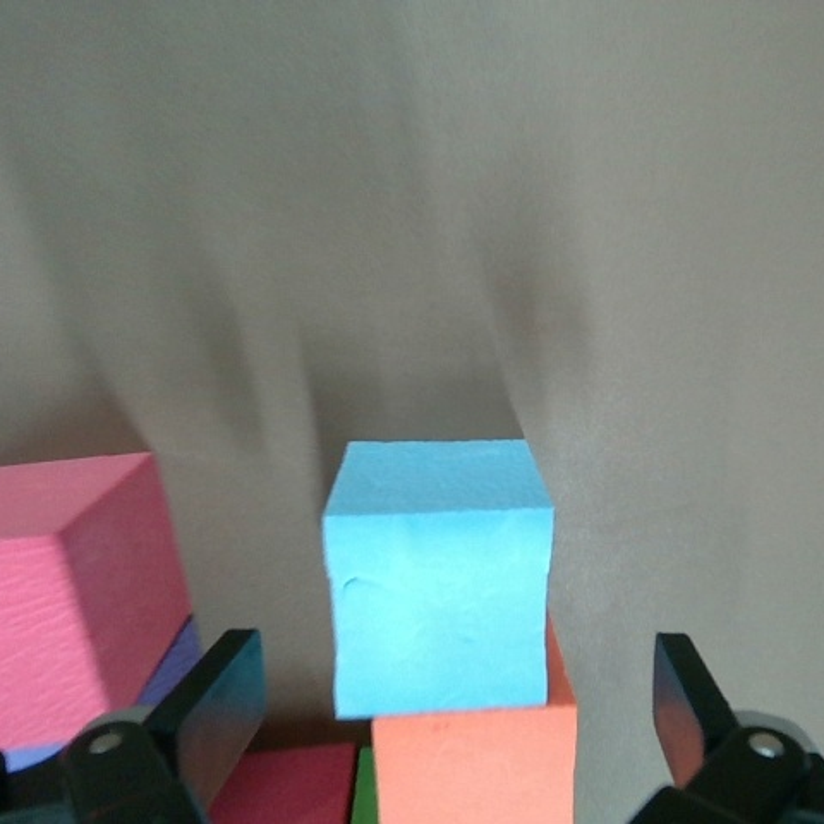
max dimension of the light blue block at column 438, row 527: 69mm.
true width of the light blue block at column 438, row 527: 47mm.
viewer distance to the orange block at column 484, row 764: 162mm.
